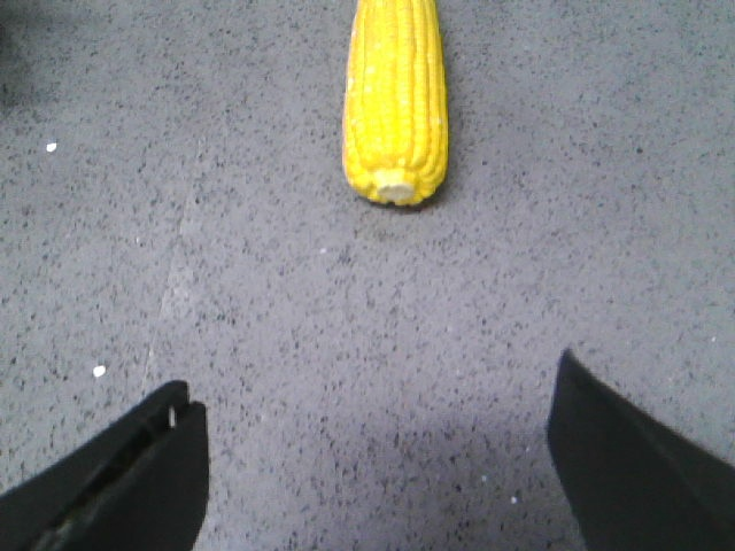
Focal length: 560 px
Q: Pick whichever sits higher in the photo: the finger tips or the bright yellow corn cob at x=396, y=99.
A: The bright yellow corn cob at x=396, y=99 is higher in the photo.
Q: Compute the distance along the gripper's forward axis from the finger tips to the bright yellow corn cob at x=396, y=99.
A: Along the gripper's pointing direction, the bright yellow corn cob at x=396, y=99 lies ahead of the fingertips by 179 millimeters.
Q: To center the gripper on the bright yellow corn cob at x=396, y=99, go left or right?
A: Relative to my fingers, the bright yellow corn cob at x=396, y=99 is on my right.
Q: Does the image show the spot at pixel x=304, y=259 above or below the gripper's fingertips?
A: In the image, the spot at pixel x=304, y=259 is above the gripper's fingertips.
